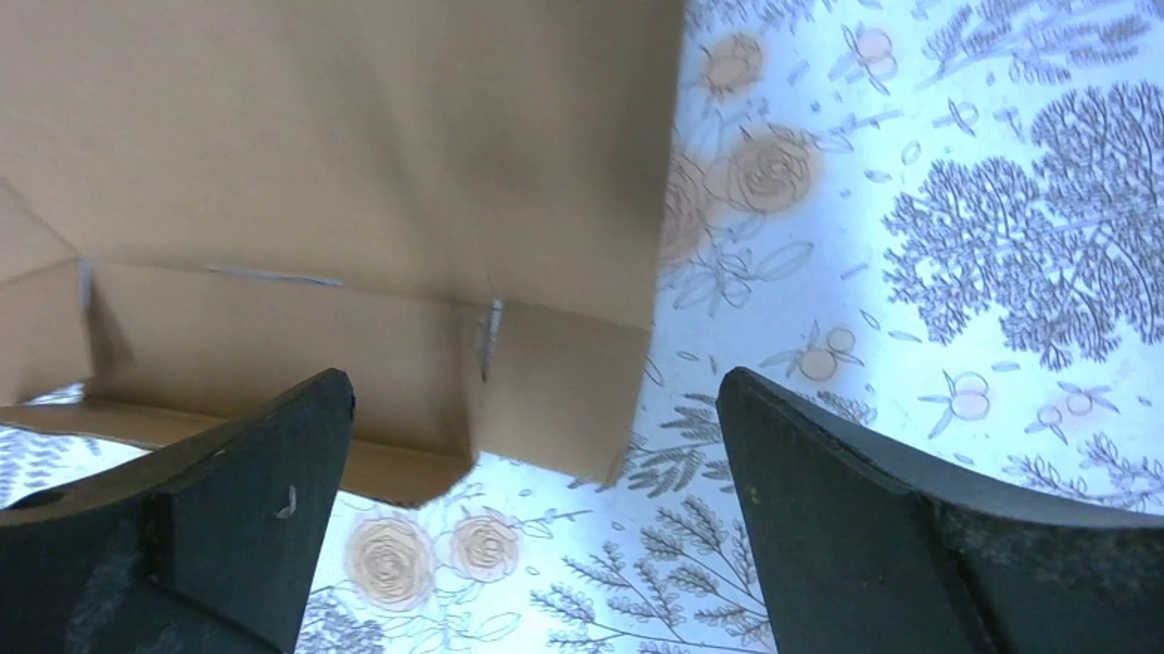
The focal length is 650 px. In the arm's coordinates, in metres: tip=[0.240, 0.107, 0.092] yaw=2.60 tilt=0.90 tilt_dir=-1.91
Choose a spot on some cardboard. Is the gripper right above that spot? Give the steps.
Cardboard: at (227, 124)
Spot straight below the gripper: (598, 352)
Gap right in the image ~ -0.093 m
Gap up in the image ~ 0.070 m
Image right, in the arm's axes = (cos(yaw), sin(yaw)) = (cos(2.60), sin(2.60)) = (-0.857, 0.516)
Image up, in the arm's axes = (-sin(yaw), cos(yaw)) = (-0.516, -0.857)
Move = gap right * image right + gap up * image up = -0.093 * (-0.857, 0.516) + 0.070 * (-0.516, -0.857) = (0.044, -0.108) m
Target = tip + move = (0.240, 0.107) + (0.044, -0.108) = (0.284, -0.001) m
Length of the move = sqrt(0.044**2 + (-0.108)**2) = 0.117 m
Lined up (within 0.02 m)? 0.117 >= 0.02, so no
